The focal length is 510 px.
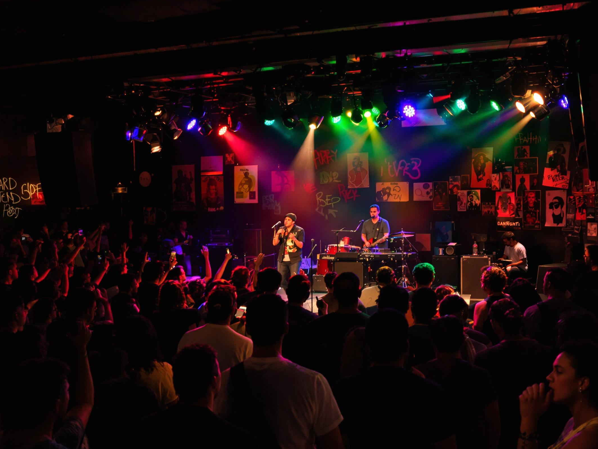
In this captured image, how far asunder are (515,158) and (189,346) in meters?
10.5

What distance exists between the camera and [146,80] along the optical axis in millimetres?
8878

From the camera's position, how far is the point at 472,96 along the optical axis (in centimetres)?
760

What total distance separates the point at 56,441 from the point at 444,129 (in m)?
10.9

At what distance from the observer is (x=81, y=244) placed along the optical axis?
19.9 feet

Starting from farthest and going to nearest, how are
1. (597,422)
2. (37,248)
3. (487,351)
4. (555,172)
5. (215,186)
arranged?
(215,186), (555,172), (37,248), (487,351), (597,422)

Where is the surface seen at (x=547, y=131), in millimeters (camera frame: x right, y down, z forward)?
(5230, -1964, 10633)

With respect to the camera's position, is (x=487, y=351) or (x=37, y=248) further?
(x=37, y=248)

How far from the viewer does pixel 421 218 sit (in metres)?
11.8

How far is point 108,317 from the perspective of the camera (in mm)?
4282

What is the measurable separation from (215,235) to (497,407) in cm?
1085

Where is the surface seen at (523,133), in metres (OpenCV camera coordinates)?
(4.83, -1.94, 10.85)

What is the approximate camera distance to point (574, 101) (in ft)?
13.5

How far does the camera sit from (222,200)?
43.9 feet

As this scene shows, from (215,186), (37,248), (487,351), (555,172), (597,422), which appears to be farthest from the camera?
(215,186)

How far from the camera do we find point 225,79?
8.43 m

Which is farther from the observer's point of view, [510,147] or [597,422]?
[510,147]

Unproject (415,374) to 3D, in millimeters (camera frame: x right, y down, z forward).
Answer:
(516, 664, 2260)

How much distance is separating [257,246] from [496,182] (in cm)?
565

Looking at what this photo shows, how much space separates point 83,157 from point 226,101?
3735 millimetres

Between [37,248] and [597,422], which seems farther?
[37,248]

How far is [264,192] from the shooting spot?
13.1 m

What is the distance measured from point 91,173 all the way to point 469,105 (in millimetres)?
5382
